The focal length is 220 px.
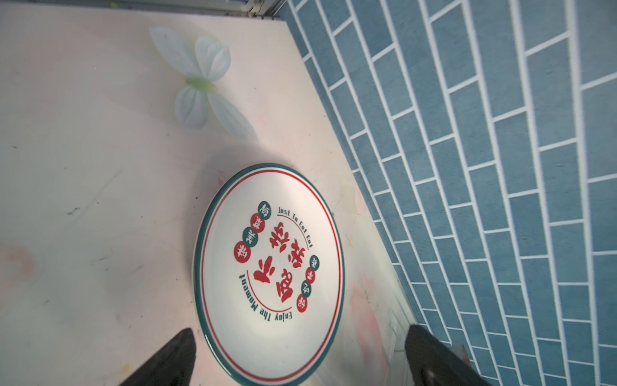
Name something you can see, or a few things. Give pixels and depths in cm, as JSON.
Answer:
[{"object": "printed butterfly", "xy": [200, 84], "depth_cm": 20.8}]

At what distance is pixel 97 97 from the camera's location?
146mm

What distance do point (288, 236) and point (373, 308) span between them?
0.24 m

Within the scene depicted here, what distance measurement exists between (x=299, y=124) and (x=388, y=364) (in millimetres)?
419

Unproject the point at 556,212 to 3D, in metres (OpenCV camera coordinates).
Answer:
(0.398, 0.000, 0.335)

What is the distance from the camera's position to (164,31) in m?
0.19

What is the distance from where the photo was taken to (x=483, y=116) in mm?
317

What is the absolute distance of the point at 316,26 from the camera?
0.36m

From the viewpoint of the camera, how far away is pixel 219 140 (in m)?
0.21

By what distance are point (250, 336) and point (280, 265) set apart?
6.9 centimetres

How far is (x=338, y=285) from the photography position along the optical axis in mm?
282

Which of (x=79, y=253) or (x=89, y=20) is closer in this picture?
(x=79, y=253)

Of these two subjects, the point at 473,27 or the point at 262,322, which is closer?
the point at 262,322

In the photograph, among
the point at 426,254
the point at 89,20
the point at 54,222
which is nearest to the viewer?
the point at 54,222

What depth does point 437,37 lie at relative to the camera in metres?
0.30

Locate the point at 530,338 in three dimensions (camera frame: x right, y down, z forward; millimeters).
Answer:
(502, 258, 469)

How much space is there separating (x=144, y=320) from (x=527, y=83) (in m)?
0.47

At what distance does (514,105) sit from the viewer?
0.30 metres
